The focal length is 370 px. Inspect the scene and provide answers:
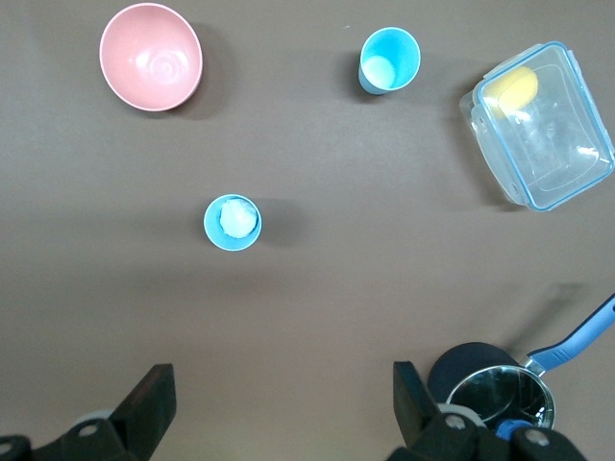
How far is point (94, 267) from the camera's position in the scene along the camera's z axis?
58.8 cm

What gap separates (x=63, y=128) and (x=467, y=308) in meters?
0.690

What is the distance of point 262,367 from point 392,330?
0.225 m

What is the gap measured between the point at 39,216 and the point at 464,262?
0.672 m

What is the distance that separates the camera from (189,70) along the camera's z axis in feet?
1.717

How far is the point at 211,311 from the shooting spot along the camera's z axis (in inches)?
23.77

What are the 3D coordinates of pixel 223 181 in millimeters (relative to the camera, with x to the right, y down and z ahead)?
(-132, -78, 570)

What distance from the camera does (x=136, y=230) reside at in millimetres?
579

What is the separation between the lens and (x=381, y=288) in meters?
0.601

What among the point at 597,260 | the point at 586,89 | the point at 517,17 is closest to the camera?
the point at 586,89

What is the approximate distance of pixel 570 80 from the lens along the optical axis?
0.490m

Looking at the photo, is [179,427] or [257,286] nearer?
[257,286]

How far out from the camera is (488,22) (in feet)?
1.760

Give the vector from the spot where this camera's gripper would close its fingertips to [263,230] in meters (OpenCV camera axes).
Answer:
(-0.061, -0.061, 0.420)

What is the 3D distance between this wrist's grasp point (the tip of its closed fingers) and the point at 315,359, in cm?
48.2

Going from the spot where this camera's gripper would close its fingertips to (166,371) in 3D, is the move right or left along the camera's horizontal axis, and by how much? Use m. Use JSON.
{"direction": "left", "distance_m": 0.044}

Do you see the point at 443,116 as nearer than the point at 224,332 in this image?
Yes

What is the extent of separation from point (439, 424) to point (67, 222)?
63.0cm

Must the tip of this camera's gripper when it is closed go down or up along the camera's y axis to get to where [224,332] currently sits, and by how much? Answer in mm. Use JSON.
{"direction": "down", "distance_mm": 106}

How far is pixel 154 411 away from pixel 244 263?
465 mm

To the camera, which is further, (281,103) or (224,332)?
(224,332)

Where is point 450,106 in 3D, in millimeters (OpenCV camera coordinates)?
(211, -189, 555)

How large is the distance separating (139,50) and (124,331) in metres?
0.433

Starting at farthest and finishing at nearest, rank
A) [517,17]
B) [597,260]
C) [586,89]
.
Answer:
[597,260] → [517,17] → [586,89]

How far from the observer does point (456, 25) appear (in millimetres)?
536

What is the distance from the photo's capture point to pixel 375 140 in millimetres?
563

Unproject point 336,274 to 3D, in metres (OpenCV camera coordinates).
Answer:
(0.043, 0.067, 0.596)
